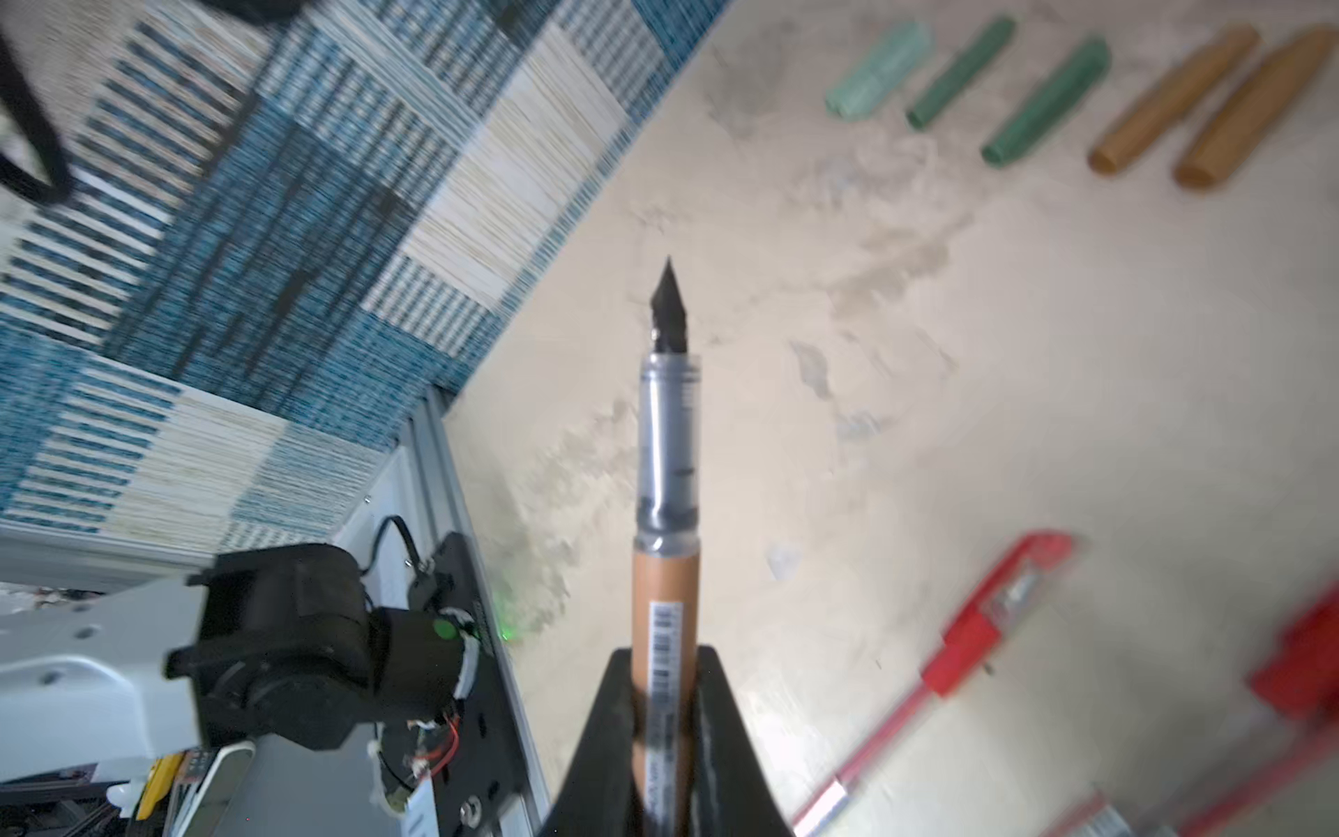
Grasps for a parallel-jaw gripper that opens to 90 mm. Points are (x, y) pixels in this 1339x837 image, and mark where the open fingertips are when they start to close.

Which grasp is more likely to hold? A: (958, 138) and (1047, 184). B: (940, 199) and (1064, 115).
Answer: A

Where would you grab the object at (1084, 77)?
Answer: [[1012, 103], [1089, 122]]

